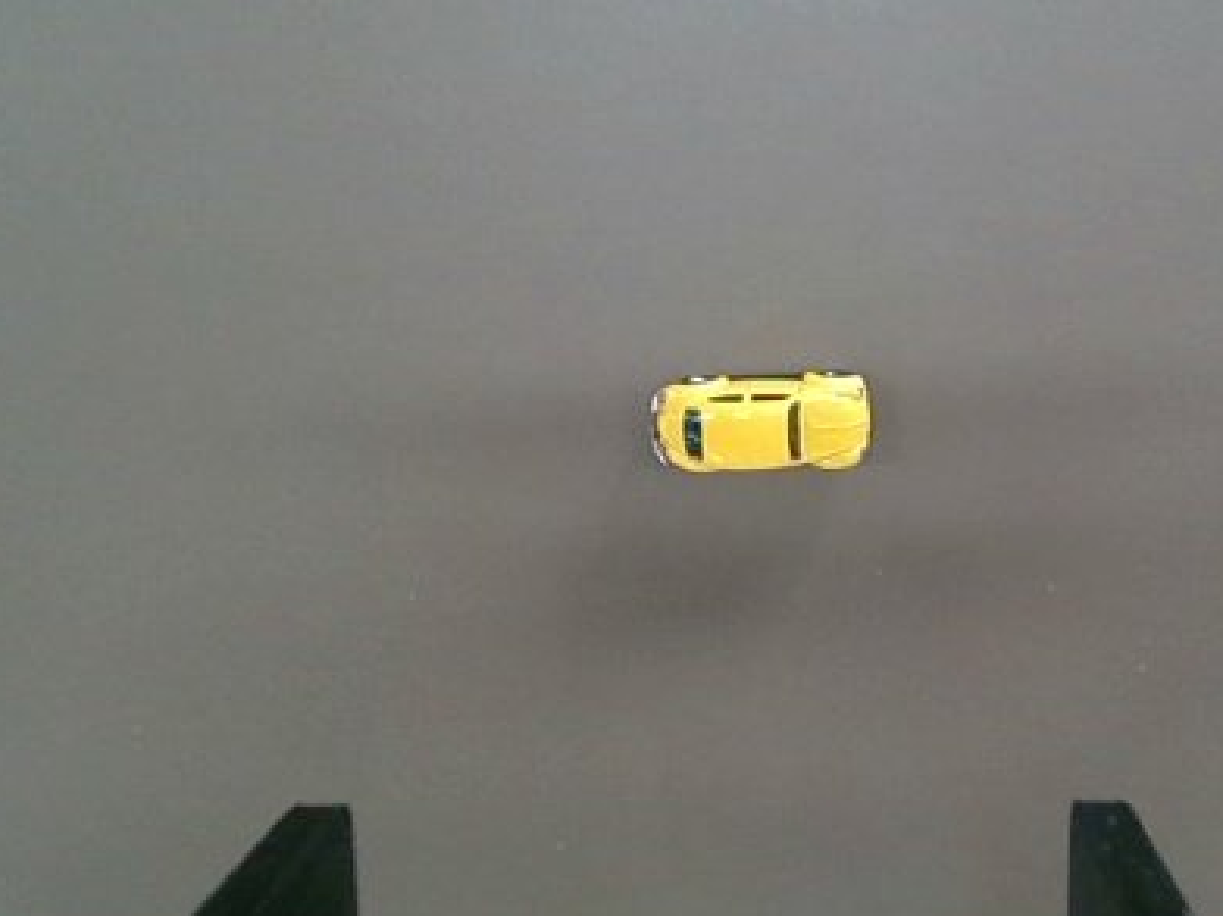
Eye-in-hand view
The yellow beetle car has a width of 4.5 centimetres.
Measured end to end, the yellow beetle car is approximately 10.7 centimetres.
